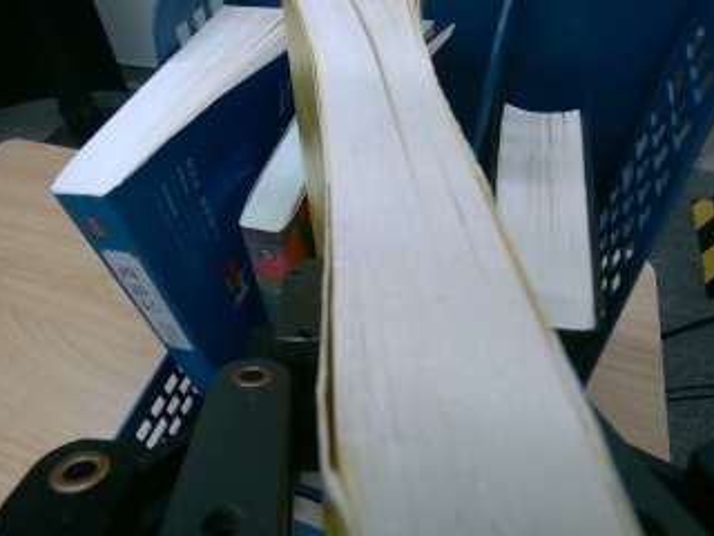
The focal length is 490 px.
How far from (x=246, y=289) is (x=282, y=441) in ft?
0.81

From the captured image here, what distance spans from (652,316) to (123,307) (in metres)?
0.47

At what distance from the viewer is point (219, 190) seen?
0.25 meters

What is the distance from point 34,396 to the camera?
39.2 centimetres

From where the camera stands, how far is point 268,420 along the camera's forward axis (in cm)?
6.7

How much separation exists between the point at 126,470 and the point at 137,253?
162 mm

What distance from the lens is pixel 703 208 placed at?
1.31 meters

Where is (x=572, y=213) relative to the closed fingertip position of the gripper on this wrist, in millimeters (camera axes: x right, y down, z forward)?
(91, -30, 100)

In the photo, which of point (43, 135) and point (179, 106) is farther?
point (43, 135)

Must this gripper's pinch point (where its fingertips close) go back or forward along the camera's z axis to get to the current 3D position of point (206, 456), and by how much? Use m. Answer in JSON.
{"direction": "back", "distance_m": 0.053}

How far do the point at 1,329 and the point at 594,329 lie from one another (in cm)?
49.7

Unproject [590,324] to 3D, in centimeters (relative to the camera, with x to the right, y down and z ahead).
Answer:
(8.1, 2.0, 17.6)

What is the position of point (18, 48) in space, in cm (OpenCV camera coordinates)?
(-106.4, -69.3, 143.6)

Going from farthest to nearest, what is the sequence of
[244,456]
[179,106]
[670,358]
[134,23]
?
[134,23] → [670,358] → [179,106] → [244,456]

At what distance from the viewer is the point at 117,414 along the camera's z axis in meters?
0.38

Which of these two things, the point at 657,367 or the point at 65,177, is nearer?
the point at 65,177

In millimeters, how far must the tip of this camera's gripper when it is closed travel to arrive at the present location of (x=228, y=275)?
183

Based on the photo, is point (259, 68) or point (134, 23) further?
point (134, 23)

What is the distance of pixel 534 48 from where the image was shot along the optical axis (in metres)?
0.27

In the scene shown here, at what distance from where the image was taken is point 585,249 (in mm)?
199

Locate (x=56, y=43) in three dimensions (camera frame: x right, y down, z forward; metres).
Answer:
(-0.877, -0.656, 1.342)

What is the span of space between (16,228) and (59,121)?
140.2 centimetres

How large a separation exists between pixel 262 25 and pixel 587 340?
0.742 feet

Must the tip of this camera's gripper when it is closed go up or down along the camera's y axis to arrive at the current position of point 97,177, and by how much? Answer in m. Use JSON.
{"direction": "up", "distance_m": 0.043}

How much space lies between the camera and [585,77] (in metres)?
0.27

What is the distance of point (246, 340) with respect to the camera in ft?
1.04

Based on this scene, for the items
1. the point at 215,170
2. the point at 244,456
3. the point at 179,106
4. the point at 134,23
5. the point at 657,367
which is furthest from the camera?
the point at 134,23
